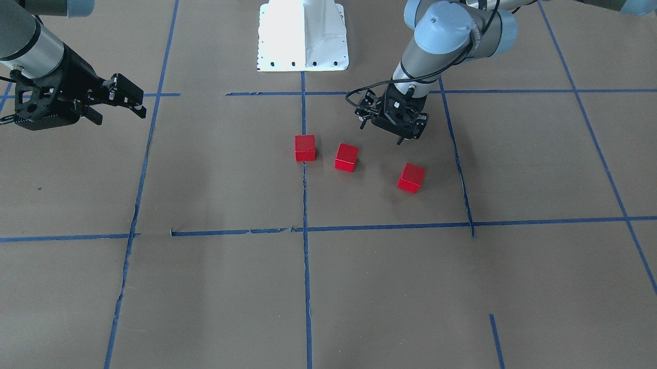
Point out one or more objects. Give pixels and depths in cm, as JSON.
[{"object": "wrinkled vertical blue tape", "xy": [446, 110], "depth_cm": 99.5}, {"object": "short horizontal blue tape", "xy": [99, 236], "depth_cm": 80.9}, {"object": "torn horizontal blue tape", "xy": [210, 232], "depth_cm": 82.0}, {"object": "centre vertical blue tape", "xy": [308, 295], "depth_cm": 77.6}]
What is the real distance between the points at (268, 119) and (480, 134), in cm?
57.8
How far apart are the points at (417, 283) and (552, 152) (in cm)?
53.1
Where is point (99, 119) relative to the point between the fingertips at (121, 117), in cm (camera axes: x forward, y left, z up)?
0.0, 4.3, -0.5
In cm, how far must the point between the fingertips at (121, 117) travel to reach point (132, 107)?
6.8
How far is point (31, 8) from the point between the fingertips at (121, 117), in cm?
20.2
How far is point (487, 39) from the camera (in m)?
0.58
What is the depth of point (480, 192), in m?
0.89
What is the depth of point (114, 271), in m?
0.78
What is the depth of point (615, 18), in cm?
118.4
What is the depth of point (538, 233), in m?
0.85
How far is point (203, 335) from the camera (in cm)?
73.5
